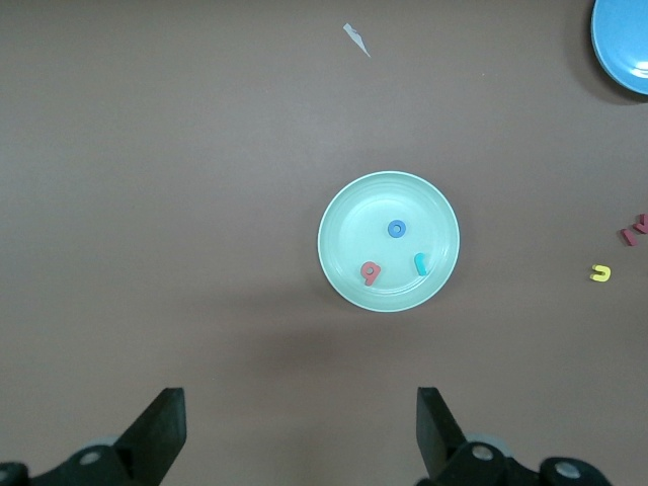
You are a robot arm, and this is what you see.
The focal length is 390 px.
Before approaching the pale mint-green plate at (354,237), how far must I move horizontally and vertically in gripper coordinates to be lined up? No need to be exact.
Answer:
right 0.05m / up 0.04m
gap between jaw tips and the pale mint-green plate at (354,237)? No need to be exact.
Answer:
0.41m
